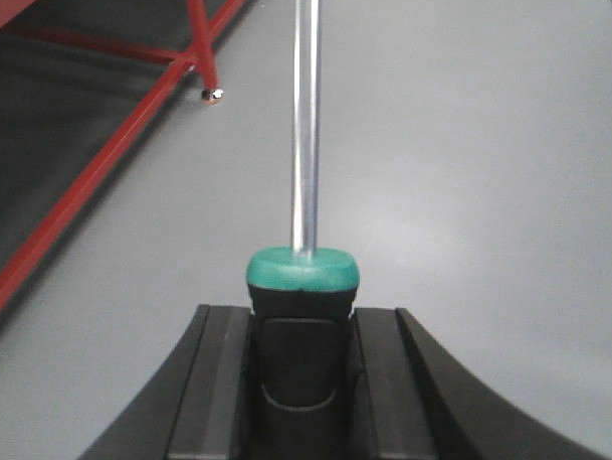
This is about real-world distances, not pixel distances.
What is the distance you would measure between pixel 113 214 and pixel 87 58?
80.9 cm

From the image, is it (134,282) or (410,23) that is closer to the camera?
(134,282)

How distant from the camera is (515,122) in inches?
68.30

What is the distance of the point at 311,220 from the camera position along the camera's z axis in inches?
4.64

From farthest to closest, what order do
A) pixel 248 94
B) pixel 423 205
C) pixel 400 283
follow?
1. pixel 248 94
2. pixel 423 205
3. pixel 400 283

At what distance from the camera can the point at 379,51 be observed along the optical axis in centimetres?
200.5

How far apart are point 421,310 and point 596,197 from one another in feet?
2.28

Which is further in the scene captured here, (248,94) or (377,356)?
(248,94)

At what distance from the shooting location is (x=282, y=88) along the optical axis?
1845mm

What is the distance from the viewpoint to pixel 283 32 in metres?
2.01

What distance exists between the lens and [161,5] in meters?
2.21

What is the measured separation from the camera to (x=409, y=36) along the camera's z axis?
2.07 meters

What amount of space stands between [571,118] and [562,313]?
2.641ft

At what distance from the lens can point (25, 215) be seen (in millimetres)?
1493

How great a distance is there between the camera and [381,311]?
119 mm

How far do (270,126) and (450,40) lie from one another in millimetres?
888

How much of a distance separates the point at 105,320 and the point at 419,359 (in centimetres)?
134.0

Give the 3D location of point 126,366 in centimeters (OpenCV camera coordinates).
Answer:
(-43.7, 33.2, 123.3)

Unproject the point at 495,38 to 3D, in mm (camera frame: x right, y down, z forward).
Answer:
(788, -795, 2056)

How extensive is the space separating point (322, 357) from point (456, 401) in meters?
0.03

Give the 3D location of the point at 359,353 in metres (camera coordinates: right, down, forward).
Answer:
(0.011, 0.026, 0.105)

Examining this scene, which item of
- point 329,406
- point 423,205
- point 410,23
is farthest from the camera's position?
point 410,23

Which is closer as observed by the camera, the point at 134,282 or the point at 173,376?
the point at 173,376
